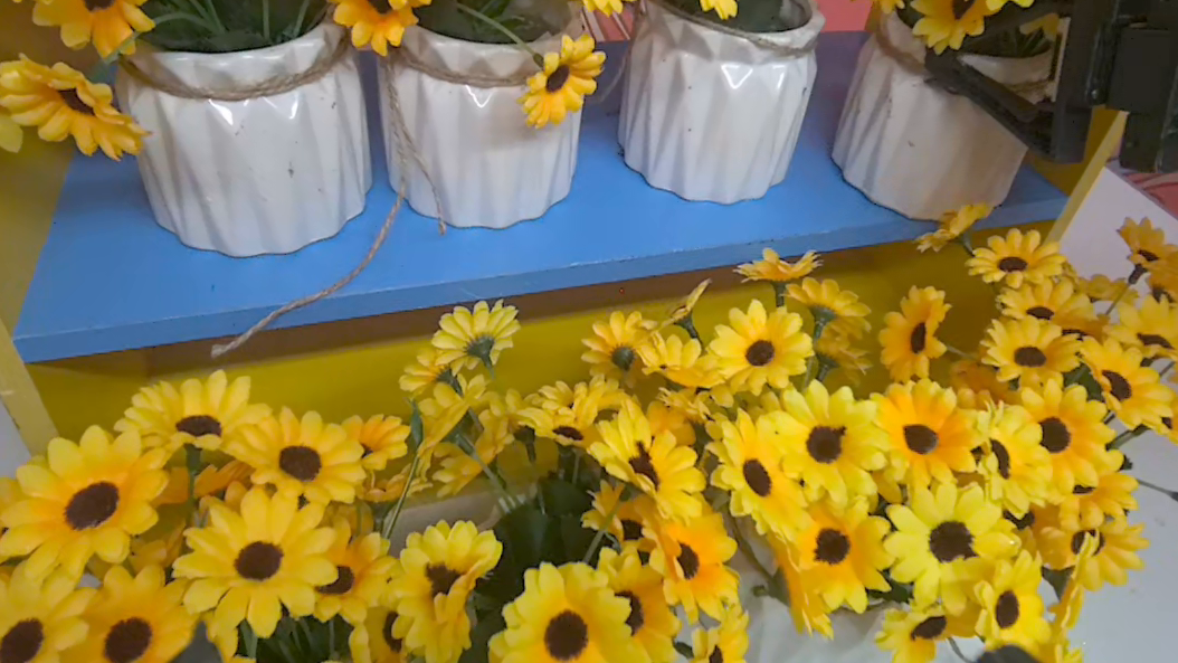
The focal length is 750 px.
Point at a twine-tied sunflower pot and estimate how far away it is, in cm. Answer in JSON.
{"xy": [256, 157], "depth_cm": 27.5}
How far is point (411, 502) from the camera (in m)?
0.280
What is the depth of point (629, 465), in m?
0.221
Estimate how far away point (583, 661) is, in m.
0.201
